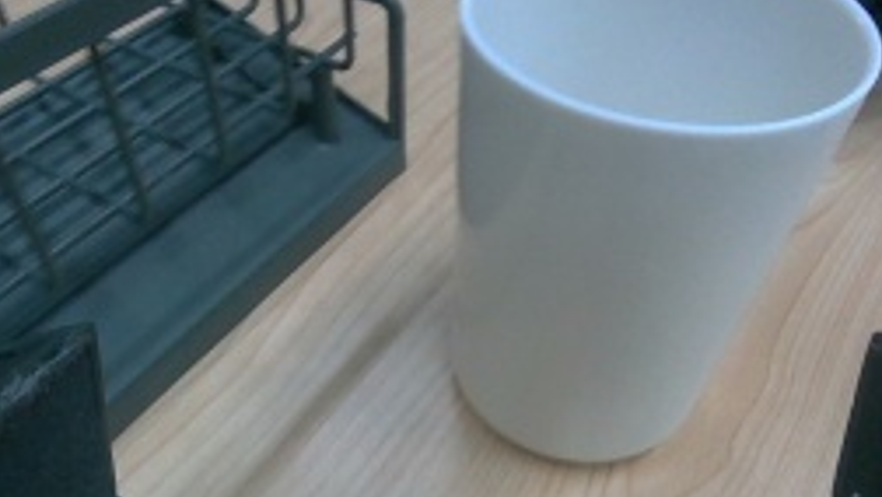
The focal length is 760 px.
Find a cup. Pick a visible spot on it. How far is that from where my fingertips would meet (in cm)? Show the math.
Where the fingertips would meet: at (467, 383), depth ≈ 11.4 cm
Cup: at (649, 176), depth ≈ 11.8 cm
Forward = object depth - fingertip depth = 11.8 - 11.4 = 0.4 cm
Right of the fingertips ≈ 2.9 cm
Down from the fingertips ≈ -3.2 cm
Straight-line distance = √(forward² + right² + down²) = √(0.4² + 2.9² + (-3.2)²) = 4.3 cm
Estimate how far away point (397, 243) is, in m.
0.245
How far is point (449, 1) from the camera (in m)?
0.349
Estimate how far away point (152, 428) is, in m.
0.200
